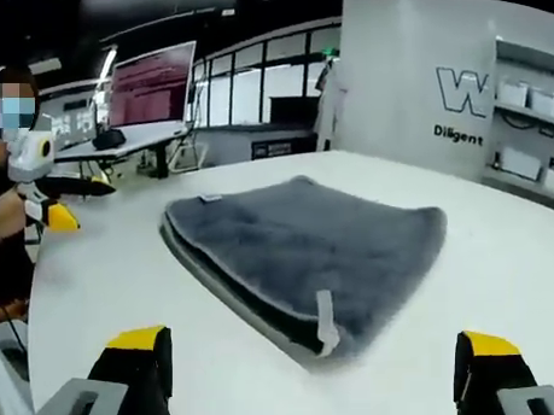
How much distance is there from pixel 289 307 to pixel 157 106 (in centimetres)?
65.5

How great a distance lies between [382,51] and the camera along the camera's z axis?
2.168 metres

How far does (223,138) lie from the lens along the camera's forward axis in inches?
102.16

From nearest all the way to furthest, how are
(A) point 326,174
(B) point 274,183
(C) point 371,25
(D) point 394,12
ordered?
1. (B) point 274,183
2. (A) point 326,174
3. (D) point 394,12
4. (C) point 371,25

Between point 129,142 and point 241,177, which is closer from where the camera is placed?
point 129,142

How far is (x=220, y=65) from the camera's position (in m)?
5.155

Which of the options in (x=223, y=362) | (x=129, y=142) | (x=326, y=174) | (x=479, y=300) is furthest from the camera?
(x=326, y=174)

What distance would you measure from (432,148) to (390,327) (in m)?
2.621

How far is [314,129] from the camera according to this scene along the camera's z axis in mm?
2674

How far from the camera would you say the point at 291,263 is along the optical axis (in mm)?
271

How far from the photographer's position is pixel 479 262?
0.908ft

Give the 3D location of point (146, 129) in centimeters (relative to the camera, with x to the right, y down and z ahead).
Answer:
(-34.8, -20.5, 59.0)

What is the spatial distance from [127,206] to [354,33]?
2898 millimetres

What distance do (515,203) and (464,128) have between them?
1902 millimetres

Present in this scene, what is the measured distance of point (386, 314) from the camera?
194mm

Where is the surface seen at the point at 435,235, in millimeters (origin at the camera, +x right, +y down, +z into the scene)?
(218, 38, 305)

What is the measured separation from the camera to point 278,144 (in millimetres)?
2514

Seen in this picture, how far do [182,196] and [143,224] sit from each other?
5.83 inches

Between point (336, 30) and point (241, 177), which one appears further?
point (336, 30)

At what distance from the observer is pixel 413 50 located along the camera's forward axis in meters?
1.995

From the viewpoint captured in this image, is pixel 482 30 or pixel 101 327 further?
pixel 482 30

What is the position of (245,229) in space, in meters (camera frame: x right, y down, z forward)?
(-0.042, 0.029, 0.337)

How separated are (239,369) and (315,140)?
2768mm
